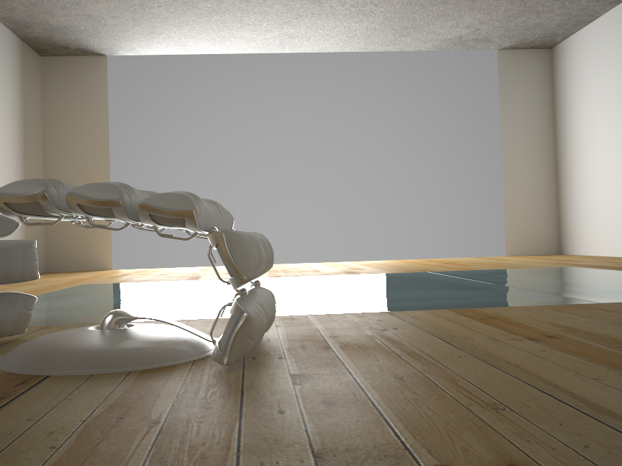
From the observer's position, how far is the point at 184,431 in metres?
0.93

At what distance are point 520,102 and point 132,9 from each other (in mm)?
4521

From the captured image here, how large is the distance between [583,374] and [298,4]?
526 cm

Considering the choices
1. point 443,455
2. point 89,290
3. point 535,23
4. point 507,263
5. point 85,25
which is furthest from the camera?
point 535,23

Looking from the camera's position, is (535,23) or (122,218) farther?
(535,23)

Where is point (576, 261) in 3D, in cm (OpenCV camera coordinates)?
(239, 25, 583)

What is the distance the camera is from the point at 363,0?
584 centimetres

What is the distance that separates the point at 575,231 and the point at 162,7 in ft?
16.4

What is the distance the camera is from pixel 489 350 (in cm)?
151

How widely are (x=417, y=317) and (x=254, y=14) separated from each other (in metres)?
4.68

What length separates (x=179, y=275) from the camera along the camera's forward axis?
547cm

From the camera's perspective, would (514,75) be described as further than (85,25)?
Yes

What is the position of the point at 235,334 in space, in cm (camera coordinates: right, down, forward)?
(-16, 21, 134)

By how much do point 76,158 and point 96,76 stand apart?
964 millimetres

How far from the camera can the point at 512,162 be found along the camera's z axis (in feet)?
24.9

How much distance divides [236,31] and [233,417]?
6077 millimetres

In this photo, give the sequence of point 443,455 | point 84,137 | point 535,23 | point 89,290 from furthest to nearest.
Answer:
point 84,137
point 535,23
point 89,290
point 443,455

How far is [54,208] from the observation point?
1393 millimetres

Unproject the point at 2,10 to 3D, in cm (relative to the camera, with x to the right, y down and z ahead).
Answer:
(-281, -203, 572)

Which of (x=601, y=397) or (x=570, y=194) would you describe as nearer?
(x=601, y=397)

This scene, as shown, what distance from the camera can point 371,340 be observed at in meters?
1.71

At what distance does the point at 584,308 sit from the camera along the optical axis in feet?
7.45

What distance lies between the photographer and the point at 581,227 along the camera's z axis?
7.11 meters
